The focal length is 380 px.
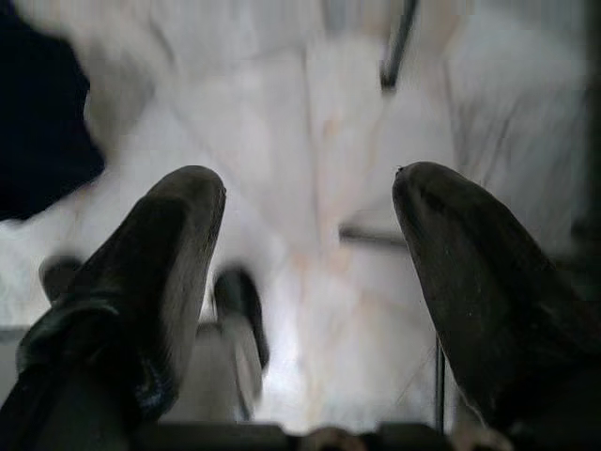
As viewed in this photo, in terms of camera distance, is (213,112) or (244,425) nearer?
(244,425)

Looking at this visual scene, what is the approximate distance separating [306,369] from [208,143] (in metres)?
0.416

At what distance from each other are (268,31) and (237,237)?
0.338 meters

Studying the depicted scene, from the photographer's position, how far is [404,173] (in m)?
0.098

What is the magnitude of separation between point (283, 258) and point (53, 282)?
0.375 metres

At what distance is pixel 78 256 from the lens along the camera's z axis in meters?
0.611

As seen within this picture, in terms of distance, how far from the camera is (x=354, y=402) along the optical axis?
2.153 ft

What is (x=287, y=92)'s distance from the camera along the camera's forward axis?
61.8cm

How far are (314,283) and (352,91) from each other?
1.067 feet

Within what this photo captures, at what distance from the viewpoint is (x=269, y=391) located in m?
0.647

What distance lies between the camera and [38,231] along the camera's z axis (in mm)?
601

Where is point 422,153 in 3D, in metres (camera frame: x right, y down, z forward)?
(0.203, -0.111, 0.637)

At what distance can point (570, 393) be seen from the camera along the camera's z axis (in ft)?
0.205

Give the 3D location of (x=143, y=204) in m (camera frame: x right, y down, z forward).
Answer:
(-0.030, -0.003, 0.072)

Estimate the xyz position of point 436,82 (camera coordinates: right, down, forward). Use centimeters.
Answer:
(22.4, -22.8, 62.8)

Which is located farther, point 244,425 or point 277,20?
point 277,20

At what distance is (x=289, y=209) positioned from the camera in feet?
2.068

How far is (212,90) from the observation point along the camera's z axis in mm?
611

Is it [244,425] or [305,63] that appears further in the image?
[305,63]

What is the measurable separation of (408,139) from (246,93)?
0.913ft
